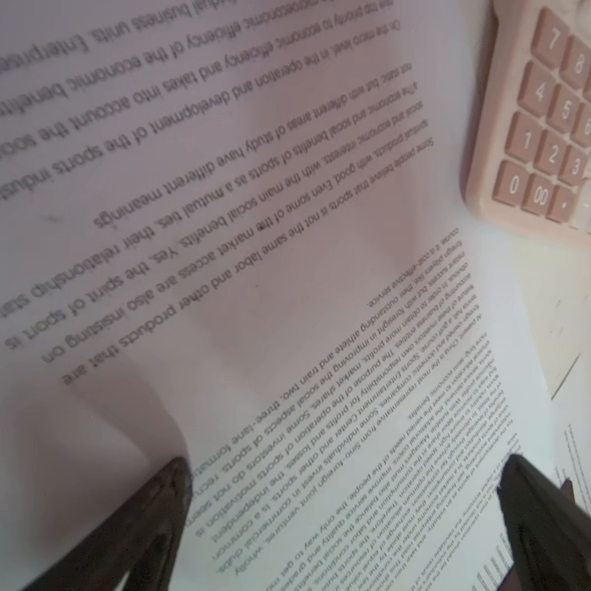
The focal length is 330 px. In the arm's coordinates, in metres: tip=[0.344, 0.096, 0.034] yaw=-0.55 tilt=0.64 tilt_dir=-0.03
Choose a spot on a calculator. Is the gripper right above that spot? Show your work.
Calculator: pixel (576, 58)
Spot straight below the gripper: (295, 433)
Offset right in the picture ~ 0.121 m
Offset up in the picture ~ 0.133 m
Picture right, in the arm's axes = (cos(yaw), sin(yaw)) = (cos(-0.55), sin(-0.55)) = (0.853, -0.523)
Picture up, in the arm's axes = (-sin(yaw), cos(yaw)) = (0.523, 0.853)
Move = offset right * picture right + offset up * picture up = 0.121 * (0.853, -0.523) + 0.133 * (0.523, 0.853) = (0.173, 0.050) m
Target = tip + move = (0.344, 0.096) + (0.173, 0.050) = (0.517, 0.146) m
Distance to move = sqrt(0.173**2 + 0.050**2) = 0.180 m
Lined up (within 0.02 m)? 0.180 >= 0.02, so no
